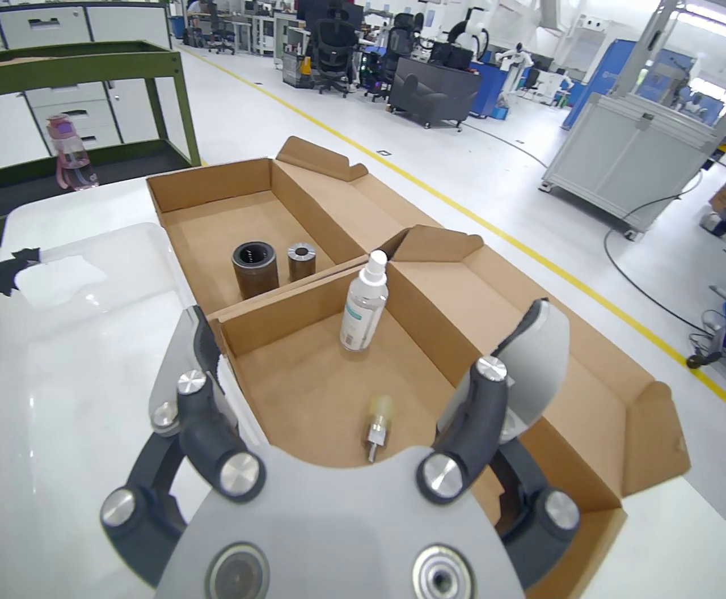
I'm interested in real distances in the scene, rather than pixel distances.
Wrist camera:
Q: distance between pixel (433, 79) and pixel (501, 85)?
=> Straight line: 1.634 m.
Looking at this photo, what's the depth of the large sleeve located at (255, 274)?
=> That's 0.321 m.
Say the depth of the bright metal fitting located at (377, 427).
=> 0.262 m from the camera.
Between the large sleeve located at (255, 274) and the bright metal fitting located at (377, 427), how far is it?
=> Just about 0.216 m.
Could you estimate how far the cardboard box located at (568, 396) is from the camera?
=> Maybe 0.294 m.
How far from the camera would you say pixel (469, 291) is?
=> The camera is 0.400 m from pixel (469, 291).
